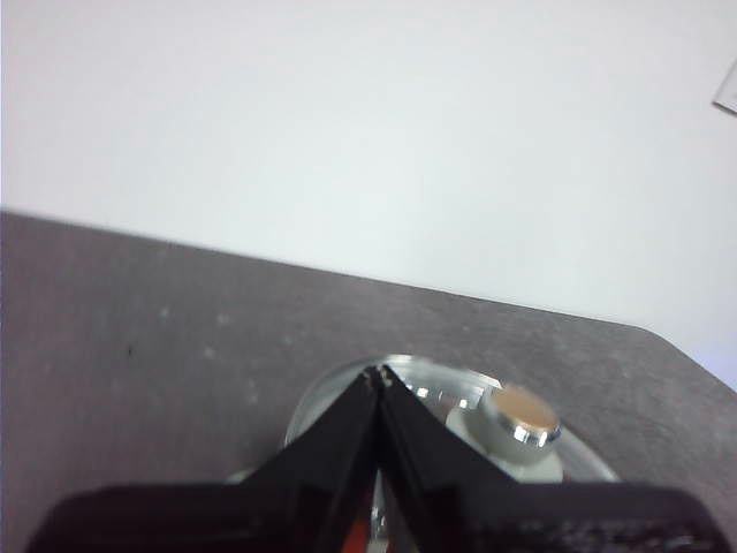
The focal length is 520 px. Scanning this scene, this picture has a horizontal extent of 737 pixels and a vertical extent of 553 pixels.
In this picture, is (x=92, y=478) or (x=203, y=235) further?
(x=203, y=235)

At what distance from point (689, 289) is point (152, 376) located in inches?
43.36

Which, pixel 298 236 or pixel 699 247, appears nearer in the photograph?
pixel 298 236

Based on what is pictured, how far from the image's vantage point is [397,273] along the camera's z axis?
91.6 cm

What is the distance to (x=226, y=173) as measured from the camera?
0.747 meters

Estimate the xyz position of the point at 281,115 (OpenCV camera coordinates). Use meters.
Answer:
(-0.134, -0.226, 0.732)

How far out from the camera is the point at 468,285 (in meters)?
0.971

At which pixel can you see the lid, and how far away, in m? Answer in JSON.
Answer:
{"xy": [432, 381], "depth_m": 0.399}

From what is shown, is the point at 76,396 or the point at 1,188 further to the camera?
the point at 1,188

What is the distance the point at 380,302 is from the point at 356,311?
6.9 cm

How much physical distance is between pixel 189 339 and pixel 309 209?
0.314 metres

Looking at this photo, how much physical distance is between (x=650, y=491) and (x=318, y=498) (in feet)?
0.128

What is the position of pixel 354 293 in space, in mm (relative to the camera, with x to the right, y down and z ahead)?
(-36, 25, 813)

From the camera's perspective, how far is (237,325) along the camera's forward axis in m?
0.625

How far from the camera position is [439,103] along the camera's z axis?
2.587 ft

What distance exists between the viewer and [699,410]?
85.1 centimetres

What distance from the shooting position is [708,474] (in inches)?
26.77

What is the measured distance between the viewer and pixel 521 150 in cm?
86.4
